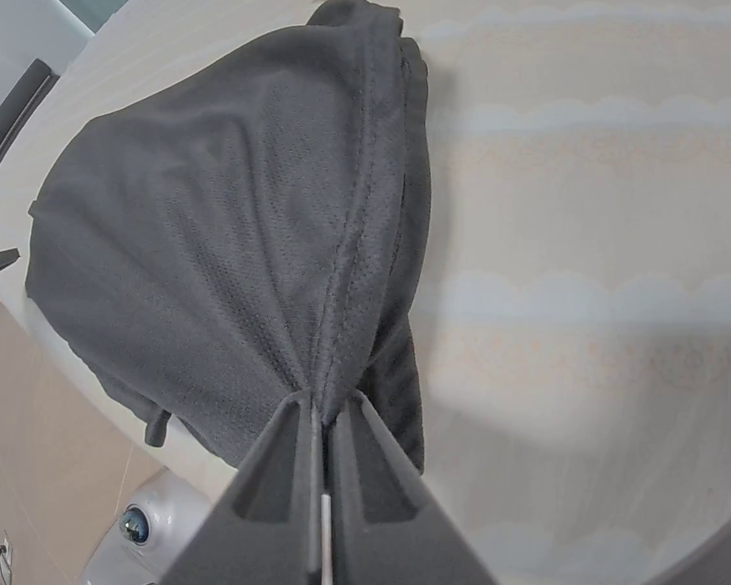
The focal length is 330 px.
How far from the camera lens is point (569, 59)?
12.2 cm

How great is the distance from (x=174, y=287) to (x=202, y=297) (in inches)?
0.73

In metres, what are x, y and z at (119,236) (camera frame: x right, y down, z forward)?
(-0.131, -0.025, 0.148)

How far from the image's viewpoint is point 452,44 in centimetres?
14.7

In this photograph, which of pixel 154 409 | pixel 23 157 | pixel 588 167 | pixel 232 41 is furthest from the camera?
pixel 23 157

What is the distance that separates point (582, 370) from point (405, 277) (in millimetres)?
64

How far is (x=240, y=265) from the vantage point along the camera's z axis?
0.404ft

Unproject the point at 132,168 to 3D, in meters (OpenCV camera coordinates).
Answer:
(-0.137, -0.069, 0.158)

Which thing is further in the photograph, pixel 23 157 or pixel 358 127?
pixel 23 157

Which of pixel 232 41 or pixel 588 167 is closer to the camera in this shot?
pixel 588 167

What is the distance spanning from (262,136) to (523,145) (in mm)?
111

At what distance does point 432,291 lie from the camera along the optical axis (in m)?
0.12

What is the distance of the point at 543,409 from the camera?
0.10 m

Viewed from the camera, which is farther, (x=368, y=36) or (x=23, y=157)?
(x=23, y=157)

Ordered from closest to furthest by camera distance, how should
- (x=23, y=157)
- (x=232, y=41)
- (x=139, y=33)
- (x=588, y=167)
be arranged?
1. (x=588, y=167)
2. (x=232, y=41)
3. (x=139, y=33)
4. (x=23, y=157)

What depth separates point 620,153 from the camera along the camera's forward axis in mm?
106

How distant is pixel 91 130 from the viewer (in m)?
0.19

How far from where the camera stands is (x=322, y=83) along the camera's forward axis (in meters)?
0.13

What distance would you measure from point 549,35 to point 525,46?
1.6cm

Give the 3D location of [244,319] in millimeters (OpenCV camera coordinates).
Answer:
(-44, 11, 118)

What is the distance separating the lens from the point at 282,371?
111mm

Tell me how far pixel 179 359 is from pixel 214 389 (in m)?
0.02

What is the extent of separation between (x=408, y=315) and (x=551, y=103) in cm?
10.8
